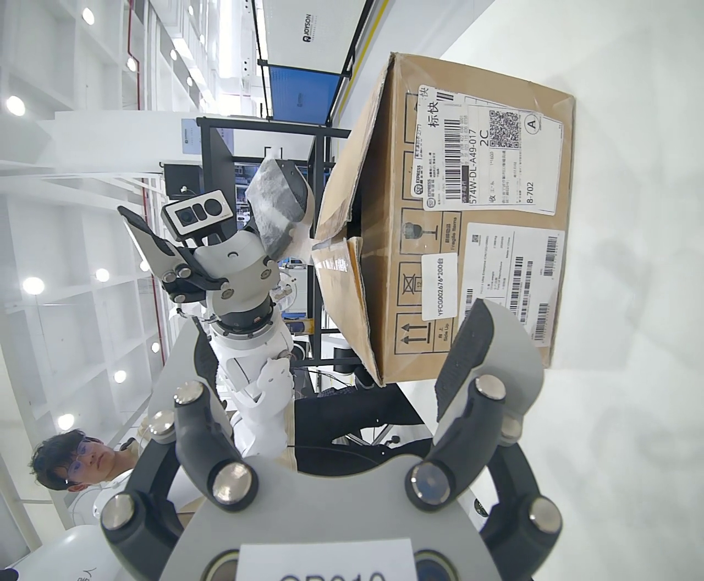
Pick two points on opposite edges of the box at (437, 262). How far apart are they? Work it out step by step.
Physical span: about 24.0 cm
Opposite edges: (422, 378), (464, 65)
Span in the image = sqrt((464 - 422)^2 + (378 - 65)^2) = 316 px
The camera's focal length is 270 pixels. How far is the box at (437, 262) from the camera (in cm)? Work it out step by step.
Distance from the camera = focal length * physical span / span in the image = 270 * 24.0 / 316 = 20.5 cm
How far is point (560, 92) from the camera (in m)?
0.200
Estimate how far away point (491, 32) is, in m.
0.285
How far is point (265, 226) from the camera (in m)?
0.229
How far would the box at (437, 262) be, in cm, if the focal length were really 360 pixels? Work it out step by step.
Distance from the camera = focal length * physical span / span in the image = 360 * 24.0 / 316 = 27.3 cm
